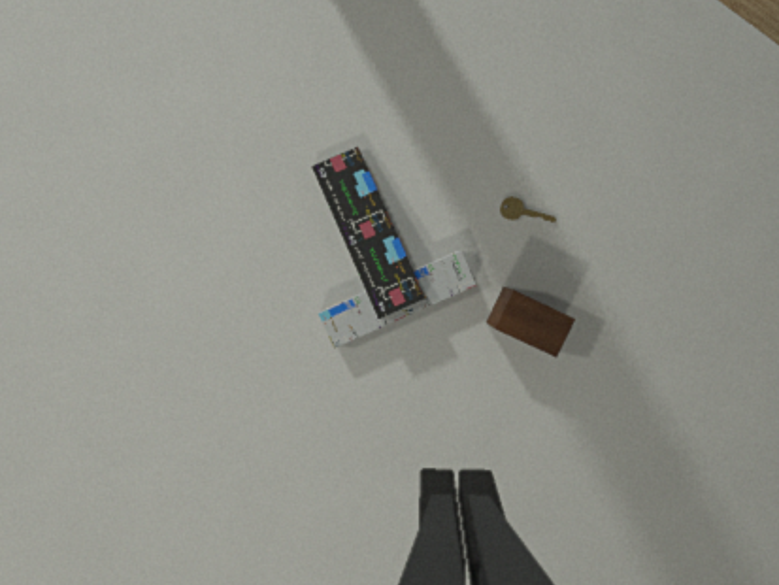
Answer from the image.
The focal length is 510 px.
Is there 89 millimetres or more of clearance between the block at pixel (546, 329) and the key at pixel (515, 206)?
No
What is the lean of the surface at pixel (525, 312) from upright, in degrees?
~90 degrees
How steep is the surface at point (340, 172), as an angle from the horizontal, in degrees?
~8 degrees
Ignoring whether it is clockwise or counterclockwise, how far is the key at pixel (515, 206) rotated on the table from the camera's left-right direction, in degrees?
~14 degrees
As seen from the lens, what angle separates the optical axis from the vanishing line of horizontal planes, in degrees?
~85 degrees
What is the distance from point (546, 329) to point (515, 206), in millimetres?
~112 millimetres
